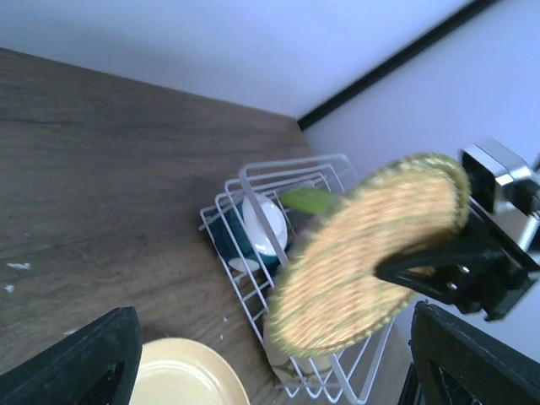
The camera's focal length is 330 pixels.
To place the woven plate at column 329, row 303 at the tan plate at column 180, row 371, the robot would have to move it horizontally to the left in the image.
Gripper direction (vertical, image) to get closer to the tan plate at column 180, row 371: down.
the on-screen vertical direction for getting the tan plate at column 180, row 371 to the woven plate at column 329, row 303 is up
